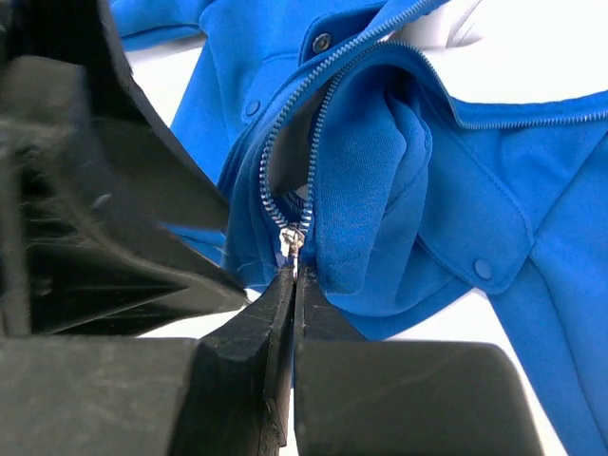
Q: Determine the distance from the spot at (214,175) to the blue jacket at (380,161).
A: Estimated: 22.5 centimetres.
Q: What's the z-distance of the spot at (497,209) from the camera?
A: Estimated at 26.3 centimetres.
Q: which is nearer, the spot at (28,314) or the spot at (351,223)
A: The spot at (28,314), I think.
Q: What distance separates the blue jacket at (380,161) from the camera?
A: 17.0 centimetres.
Q: Could you figure out which of the spot at (458,51) and the spot at (214,175) is farther away?
A: The farther one is the spot at (214,175).
Q: How far away does the spot at (537,370) sit from the point where this was shot?
A: Roughly 28.5 centimetres from the viewpoint.
Q: distance from camera to the spot at (436,309)?
A: Close to 29.4 centimetres.
